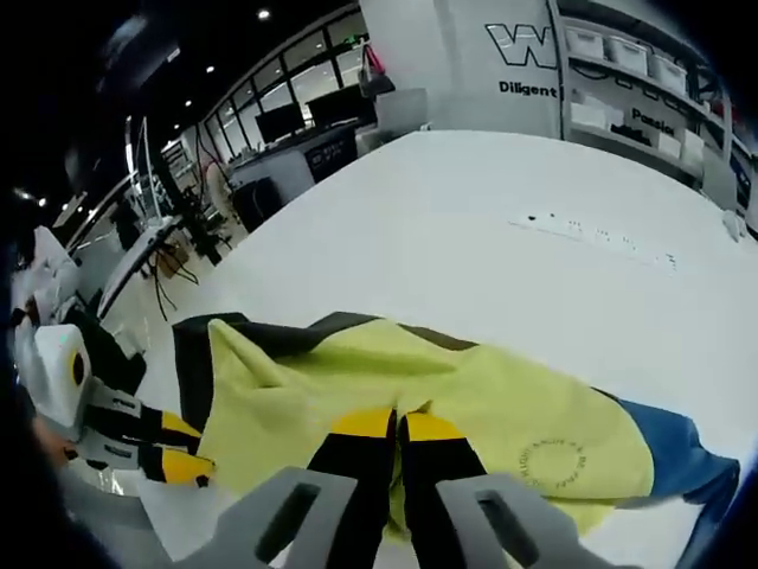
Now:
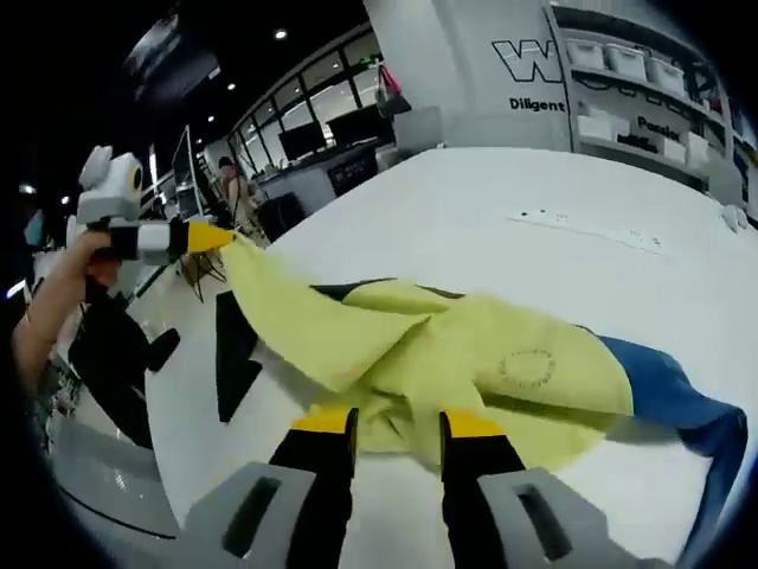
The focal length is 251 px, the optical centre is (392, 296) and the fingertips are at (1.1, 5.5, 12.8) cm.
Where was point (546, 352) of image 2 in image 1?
[575, 445]
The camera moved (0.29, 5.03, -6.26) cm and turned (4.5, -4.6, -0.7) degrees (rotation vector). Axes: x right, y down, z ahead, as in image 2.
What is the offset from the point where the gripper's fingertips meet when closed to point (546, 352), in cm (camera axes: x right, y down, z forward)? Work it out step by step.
Match in image 1: (575, 445)
Lens distortion: too large to triangulate
Depth by eye ~ 13.7 cm
Right of the camera ~ 10.0 cm
Down from the camera ~ 3.6 cm
Offset = (right, down, depth) - fingertips = (10.0, 3.6, 13.7) - (1.1, 5.5, 12.8) = (8.9, -1.9, 0.9) cm
Would closing now pinch that exact spot? no
